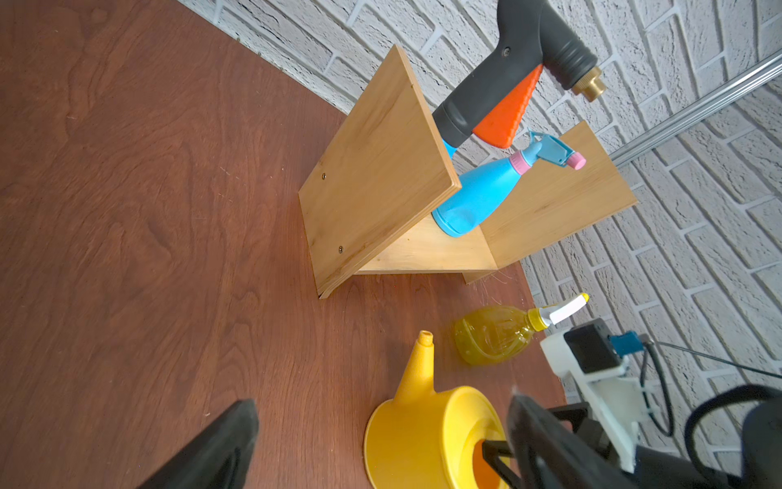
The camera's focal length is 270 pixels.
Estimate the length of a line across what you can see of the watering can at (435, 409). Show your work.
Actual size ≈ 12.9 cm
Opposite edges: (375, 409), (494, 409)
Apparent size = 494 − 375 = 119 px
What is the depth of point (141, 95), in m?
0.307
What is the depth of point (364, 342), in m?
0.357
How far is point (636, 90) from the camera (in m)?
0.587
